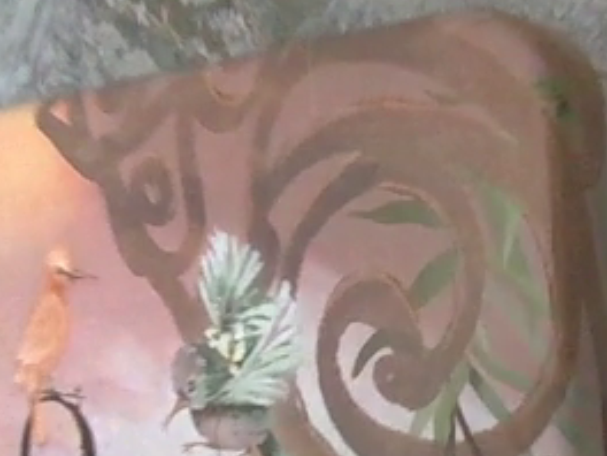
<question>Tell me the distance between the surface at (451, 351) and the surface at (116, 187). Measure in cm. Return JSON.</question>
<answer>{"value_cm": 7.6}</answer>
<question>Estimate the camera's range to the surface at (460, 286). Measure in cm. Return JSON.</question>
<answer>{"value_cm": 10.8}</answer>
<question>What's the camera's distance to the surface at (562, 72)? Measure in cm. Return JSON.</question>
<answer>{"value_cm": 10.5}</answer>
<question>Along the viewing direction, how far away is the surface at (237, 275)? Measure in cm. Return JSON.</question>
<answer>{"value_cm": 13.9}</answer>
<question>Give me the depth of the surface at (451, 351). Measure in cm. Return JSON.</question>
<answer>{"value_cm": 10.9}</answer>
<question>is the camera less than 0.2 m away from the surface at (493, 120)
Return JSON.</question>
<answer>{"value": true}</answer>
